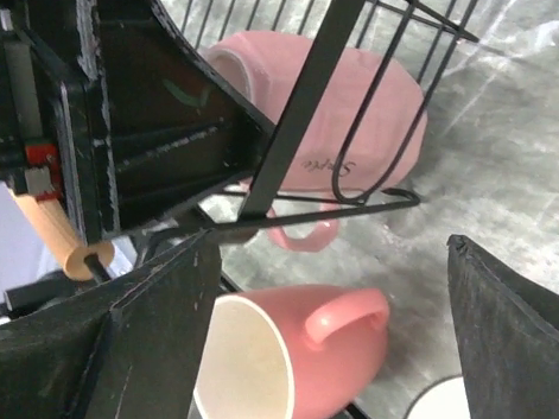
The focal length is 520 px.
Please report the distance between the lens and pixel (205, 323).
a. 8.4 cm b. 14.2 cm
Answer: b
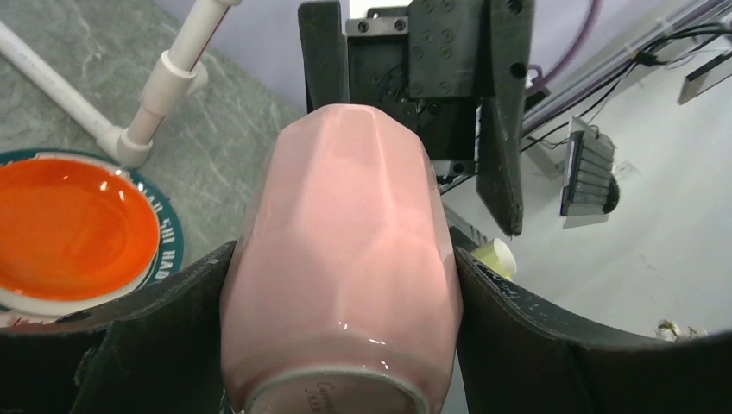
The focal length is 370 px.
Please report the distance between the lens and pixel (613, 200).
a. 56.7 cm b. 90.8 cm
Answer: b
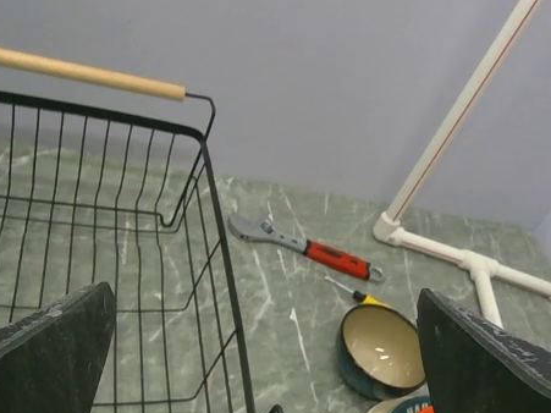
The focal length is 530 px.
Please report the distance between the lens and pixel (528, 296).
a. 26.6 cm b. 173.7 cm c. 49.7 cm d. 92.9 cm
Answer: d
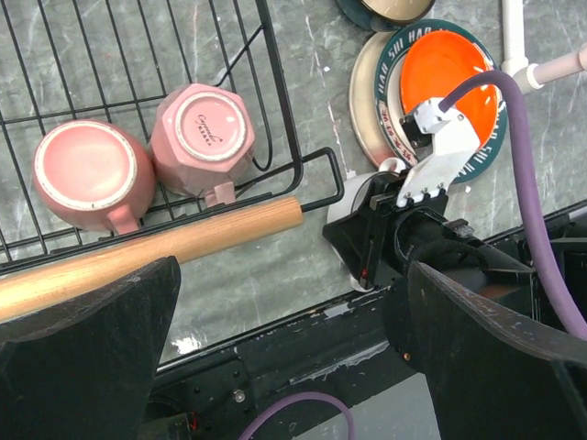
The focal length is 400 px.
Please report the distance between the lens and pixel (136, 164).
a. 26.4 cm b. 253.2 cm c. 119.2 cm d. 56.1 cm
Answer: a
